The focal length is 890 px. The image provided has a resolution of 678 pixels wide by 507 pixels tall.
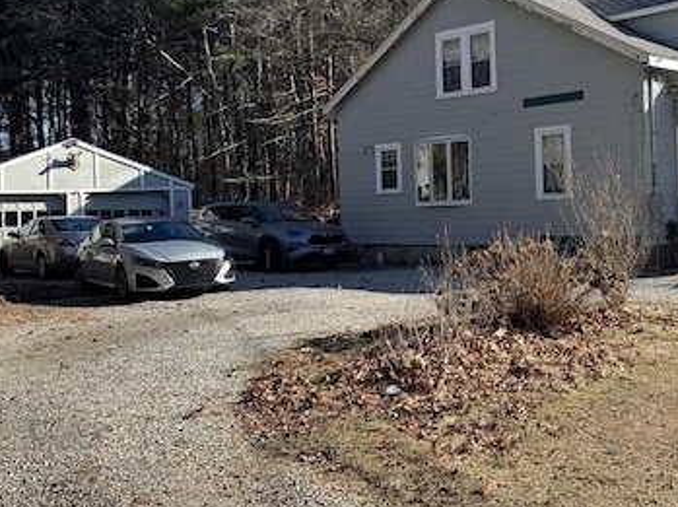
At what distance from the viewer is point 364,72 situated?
22623mm

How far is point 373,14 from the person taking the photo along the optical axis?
30219 millimetres

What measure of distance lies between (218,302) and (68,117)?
34.8 m

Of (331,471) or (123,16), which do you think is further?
(123,16)

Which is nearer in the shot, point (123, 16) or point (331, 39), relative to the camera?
point (331, 39)

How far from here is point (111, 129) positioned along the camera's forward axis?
4586cm

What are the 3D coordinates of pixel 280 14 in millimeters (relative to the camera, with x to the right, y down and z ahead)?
(-1981, -8124, 30216)

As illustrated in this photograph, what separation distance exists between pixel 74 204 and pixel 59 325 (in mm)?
14483

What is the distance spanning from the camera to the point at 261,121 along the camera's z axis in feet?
107

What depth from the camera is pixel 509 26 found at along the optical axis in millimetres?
19202

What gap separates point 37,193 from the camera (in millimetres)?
26524

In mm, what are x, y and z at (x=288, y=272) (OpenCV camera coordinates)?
(-1104, 416, 20461)

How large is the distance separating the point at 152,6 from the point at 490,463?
115 ft

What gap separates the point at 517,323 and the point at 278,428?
293cm

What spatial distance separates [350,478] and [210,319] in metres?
7.16

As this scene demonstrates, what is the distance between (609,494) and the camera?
16.0 feet

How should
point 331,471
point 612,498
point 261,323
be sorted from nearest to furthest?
point 612,498 < point 331,471 < point 261,323

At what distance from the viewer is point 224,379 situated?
28.0ft

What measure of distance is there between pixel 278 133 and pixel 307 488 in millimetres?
31607

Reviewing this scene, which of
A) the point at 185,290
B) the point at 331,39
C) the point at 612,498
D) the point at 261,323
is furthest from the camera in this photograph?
the point at 331,39

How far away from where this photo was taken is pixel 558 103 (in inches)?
720

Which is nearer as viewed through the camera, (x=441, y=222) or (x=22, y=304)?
(x=22, y=304)

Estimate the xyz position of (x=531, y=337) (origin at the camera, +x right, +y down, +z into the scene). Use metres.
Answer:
(1.79, 0.78, 8.27)
